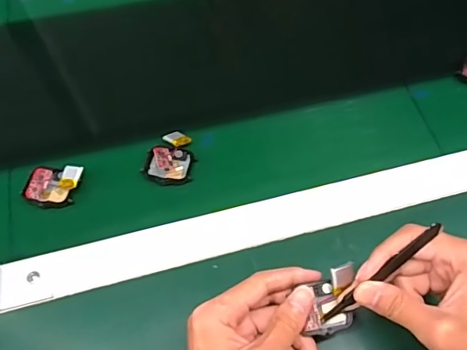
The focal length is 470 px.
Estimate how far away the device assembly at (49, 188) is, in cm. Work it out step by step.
Edges: (26, 184), (80, 184)
True size ≈ 5.0 cm
Size in pixels = 80 − 26 = 54 px
Depth = focal length × true size / size in pixels = 470 × 5.0 / 54 = 43.5 cm
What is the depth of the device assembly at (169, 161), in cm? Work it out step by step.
Edges: (172, 132), (172, 184)
True size ≈ 5.1 cm
Size in pixels = 184 − 132 = 52 px
Depth = focal length × true size / size in pixels = 470 × 5.1 / 52 = 46.1 cm
